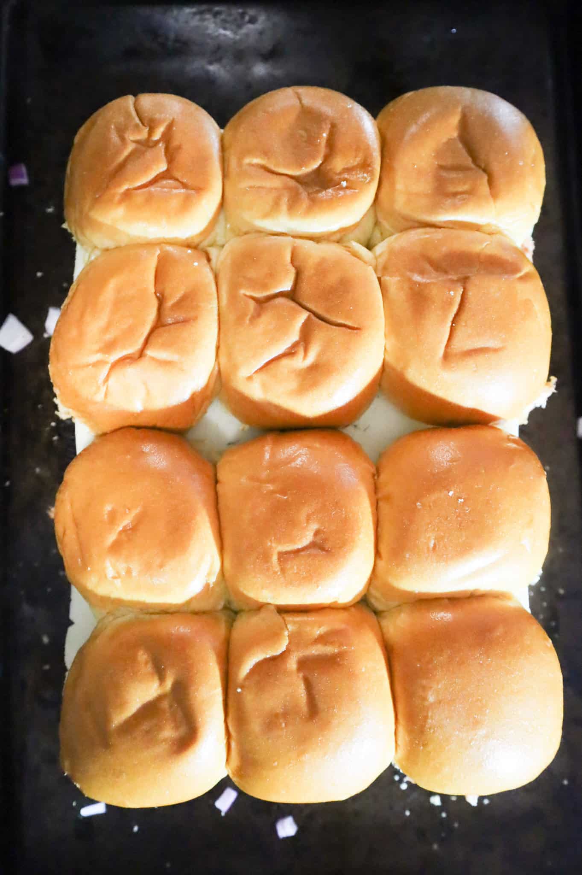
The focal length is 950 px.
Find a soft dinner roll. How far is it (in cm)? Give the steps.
Position in the image: (473, 695)
Edges: (446, 600), (499, 789)
Span in pixels = √((499 - 446)² + (789 - 600)²) = 196 px
Real span ≈ 6.5 cm
Depth = focal length × real span / span in pixels = 950 × 6.5 / 196 = 31.5 cm
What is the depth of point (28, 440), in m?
0.388
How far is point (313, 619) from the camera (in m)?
0.319
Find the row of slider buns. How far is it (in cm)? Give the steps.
Position in the image: (302, 376)
Edges: (302, 87), (302, 796)
Span in pixels = 796 - 87 = 709 px
Real span ≈ 24.2 cm
Depth = focal length × real span / span in pixels = 950 × 24.2 / 709 = 32.4 cm
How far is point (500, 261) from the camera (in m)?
0.335
